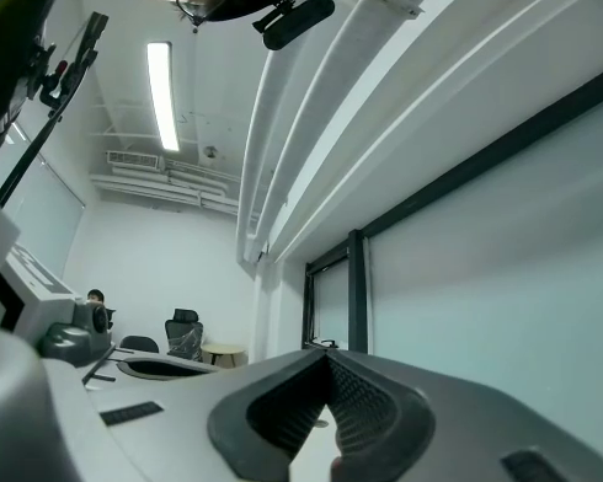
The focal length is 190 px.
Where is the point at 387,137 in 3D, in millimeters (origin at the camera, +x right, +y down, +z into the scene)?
(352, -454, 703)

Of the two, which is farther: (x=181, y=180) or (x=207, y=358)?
(x=181, y=180)

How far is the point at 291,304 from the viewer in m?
1.902

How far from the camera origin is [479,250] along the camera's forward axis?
525 mm

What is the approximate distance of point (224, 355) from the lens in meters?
2.291

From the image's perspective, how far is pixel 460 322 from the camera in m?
0.523

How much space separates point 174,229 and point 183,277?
0.818 meters

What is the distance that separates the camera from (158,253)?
2586mm

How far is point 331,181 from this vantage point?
1176 mm

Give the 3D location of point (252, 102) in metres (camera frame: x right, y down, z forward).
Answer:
(-0.580, -1.575, 1.894)

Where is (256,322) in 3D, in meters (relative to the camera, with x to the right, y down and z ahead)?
(-0.603, 1.052, 2.280)

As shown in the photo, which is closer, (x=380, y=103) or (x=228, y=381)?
(x=228, y=381)

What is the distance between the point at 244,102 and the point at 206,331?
2.986 m

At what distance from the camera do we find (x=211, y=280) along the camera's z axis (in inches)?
106.42

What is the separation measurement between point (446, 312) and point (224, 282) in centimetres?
282.5

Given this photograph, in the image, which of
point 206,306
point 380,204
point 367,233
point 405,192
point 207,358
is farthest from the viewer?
point 206,306

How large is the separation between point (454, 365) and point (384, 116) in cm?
110.4

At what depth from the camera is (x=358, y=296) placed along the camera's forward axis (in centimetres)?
107.8

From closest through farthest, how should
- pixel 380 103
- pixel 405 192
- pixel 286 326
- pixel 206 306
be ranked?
pixel 380 103 → pixel 405 192 → pixel 286 326 → pixel 206 306

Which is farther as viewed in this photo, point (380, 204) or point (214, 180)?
point (214, 180)

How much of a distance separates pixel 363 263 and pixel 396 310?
395 mm

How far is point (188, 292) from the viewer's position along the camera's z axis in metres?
2.537

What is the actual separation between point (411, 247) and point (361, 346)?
0.645 metres
